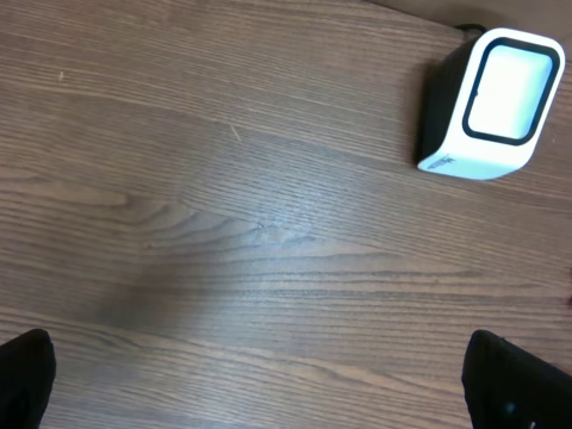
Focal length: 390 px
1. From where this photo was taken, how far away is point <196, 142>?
About 0.373 metres.
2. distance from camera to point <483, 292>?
About 0.431 metres.
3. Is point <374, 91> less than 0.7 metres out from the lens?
Yes.
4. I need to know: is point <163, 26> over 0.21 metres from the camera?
Yes.
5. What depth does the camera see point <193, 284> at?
About 0.365 metres.
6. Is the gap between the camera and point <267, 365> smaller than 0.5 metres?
Yes.
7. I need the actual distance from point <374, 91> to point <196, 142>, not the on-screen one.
About 0.195 metres.
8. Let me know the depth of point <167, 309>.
About 0.359 metres.
